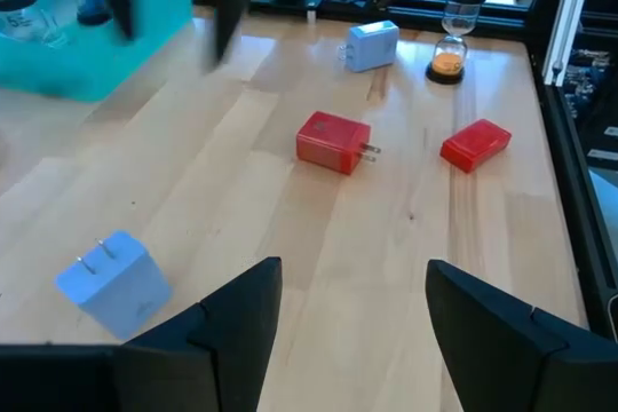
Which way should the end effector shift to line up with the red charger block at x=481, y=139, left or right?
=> Right
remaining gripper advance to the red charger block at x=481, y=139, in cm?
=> 25.3 cm
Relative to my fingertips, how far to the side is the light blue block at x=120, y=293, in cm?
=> Left 12.6 cm
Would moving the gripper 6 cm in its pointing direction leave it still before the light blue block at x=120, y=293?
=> Yes
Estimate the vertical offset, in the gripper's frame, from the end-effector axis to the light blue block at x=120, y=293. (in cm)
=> Down 6.4 cm
